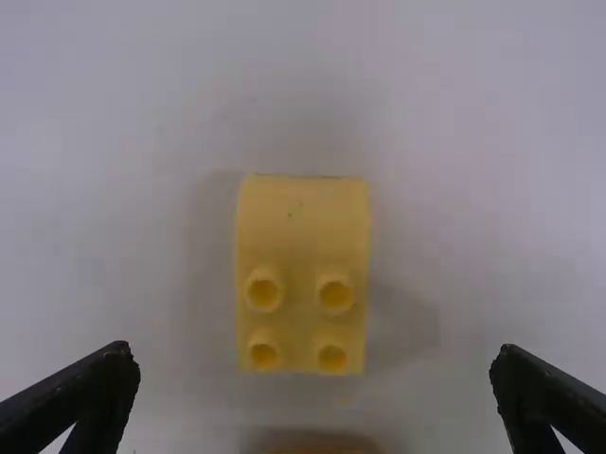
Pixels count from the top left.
> Give the straight-line distance between the deeper yellow block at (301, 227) and the tool tip. Answer in centimeters. Leave out the unit.
3.7
